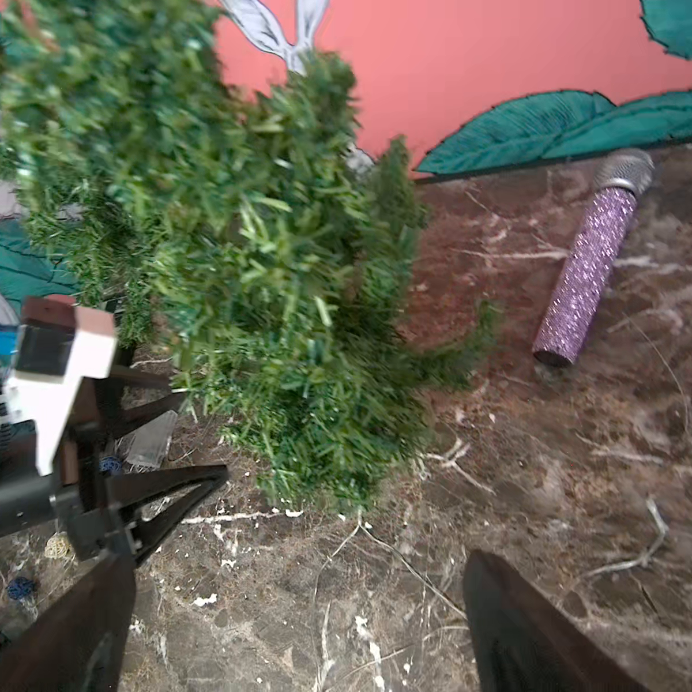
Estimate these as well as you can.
Input: Need the purple glitter microphone's length.
Output: Around 233 mm, longest side.
Input: Along the viewing direction, how far away is the purple glitter microphone?
Output: Somewhere near 398 mm.
